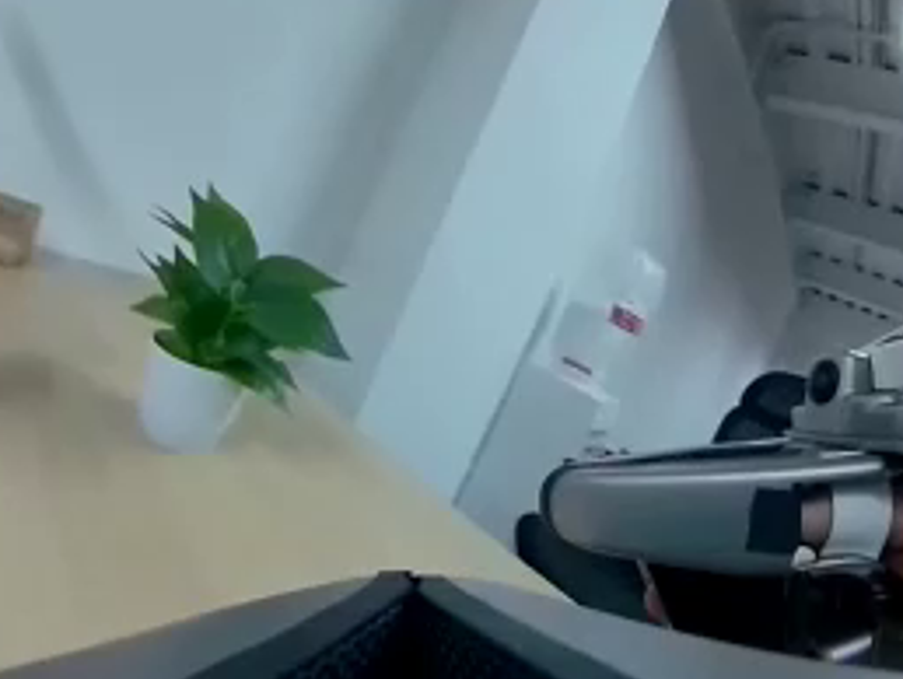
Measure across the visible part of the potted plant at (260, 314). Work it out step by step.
Real size ≈ 13.2 cm
Endpoints: (156, 321), (324, 311)
Size in pixels = √((324 - 156)² + (321 - 311)²) = 168 px
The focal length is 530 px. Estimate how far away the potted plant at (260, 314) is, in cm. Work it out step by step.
Depth = focal length · real size / size in pixels = 530 · 13.2 / 168 = 41.6 cm
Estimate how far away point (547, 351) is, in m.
1.677
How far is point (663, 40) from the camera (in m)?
1.817
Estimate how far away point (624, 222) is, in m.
2.089
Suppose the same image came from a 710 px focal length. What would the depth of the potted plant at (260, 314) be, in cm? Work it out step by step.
Depth = focal length · real size / size in pixels = 710 · 13.2 / 168 = 55.8 cm
